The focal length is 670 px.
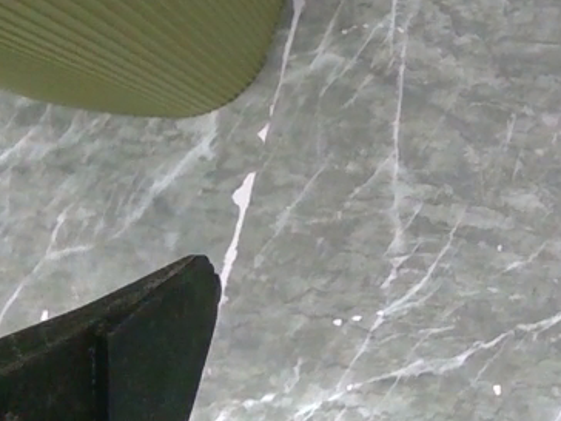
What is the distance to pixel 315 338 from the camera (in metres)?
0.38

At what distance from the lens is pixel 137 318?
11.9 centimetres

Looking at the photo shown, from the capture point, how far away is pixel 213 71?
0.37 m

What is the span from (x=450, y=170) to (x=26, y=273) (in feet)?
0.84

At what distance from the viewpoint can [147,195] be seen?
420mm

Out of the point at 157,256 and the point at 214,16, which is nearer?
the point at 214,16

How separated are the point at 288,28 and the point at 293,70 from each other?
0.087 ft

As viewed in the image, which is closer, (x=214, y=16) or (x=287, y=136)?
(x=214, y=16)

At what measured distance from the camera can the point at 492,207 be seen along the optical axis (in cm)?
35.4

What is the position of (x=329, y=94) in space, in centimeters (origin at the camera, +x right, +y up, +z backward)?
(2.9, 6.7, -39.3)

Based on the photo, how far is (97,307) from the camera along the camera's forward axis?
0.12m

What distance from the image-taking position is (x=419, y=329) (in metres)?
0.36

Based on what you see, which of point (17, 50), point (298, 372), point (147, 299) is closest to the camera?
point (147, 299)

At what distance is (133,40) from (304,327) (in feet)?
0.57

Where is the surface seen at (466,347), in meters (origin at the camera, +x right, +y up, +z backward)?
(0.099, -0.074, -0.349)

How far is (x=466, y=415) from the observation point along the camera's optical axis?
0.34 metres

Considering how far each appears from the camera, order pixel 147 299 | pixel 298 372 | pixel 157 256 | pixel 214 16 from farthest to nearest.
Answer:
pixel 157 256 → pixel 298 372 → pixel 214 16 → pixel 147 299

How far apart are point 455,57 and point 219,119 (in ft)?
0.47

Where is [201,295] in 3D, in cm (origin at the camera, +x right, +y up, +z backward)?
(-1.6, -1.8, -14.9)

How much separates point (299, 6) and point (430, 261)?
17.2 cm

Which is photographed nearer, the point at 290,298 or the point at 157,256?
the point at 290,298

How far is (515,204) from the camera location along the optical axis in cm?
35.0

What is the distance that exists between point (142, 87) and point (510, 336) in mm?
228
